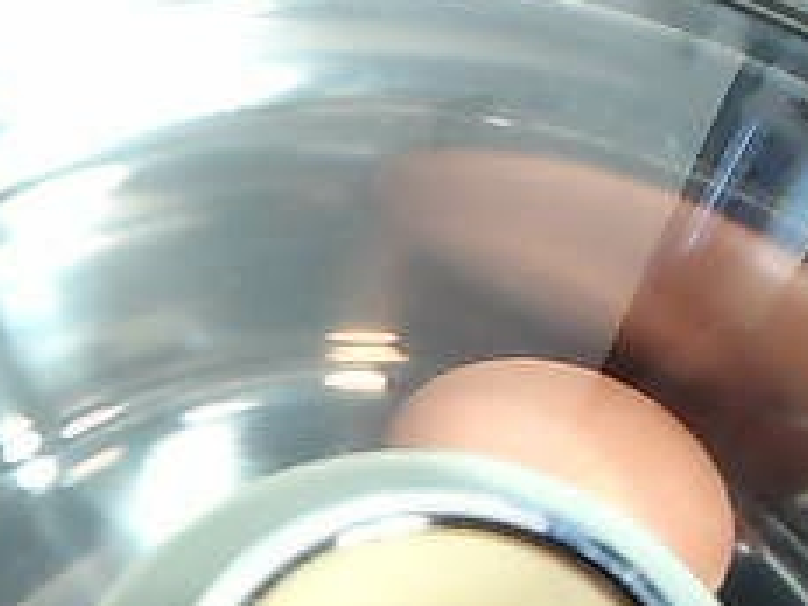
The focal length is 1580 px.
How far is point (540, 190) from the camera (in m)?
0.229
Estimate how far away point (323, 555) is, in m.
0.128
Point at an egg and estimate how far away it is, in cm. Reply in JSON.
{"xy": [568, 422], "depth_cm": 24.1}
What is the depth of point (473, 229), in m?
0.233
